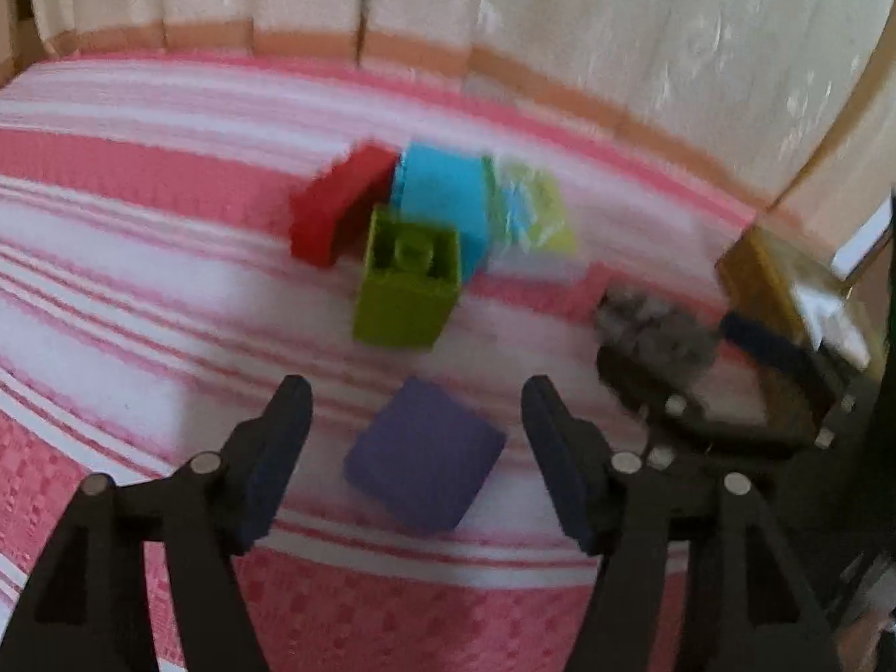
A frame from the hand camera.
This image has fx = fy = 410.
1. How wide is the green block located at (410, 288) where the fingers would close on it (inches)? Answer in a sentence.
The width of the green block located at (410, 288) is 1.2 inches.
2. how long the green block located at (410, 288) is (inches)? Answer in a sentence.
Measured along its longest side, the green block located at (410, 288) is about 1.8 inches.
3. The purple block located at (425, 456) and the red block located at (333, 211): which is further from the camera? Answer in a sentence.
In terms of distance to the camera, between the purple block located at (425, 456) and the red block located at (333, 211) the larger belongs to the red block.
